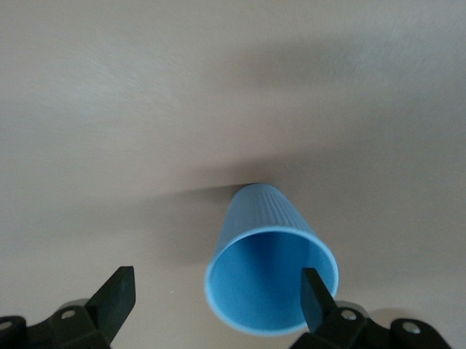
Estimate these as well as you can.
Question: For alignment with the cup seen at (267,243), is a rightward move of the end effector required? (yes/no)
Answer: yes

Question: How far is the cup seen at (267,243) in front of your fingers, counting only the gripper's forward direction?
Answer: 103 mm more.

